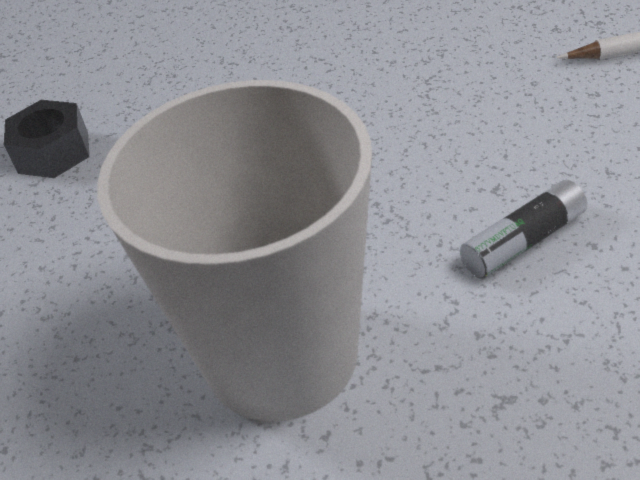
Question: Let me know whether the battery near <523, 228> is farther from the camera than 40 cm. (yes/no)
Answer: no

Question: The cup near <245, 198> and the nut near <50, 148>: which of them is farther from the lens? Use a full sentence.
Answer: Between the nut near <50, 148> and the cup near <245, 198>, the one that lies farther from the camera is the nut.

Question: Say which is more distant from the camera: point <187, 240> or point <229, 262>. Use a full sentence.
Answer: Ranking point <187, 240> and point <229, 262> by depth, the farther comes out as point <187, 240>.

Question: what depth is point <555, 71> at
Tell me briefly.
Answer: In camera coordinates, point <555, 71> has a depth of 38.7 cm.

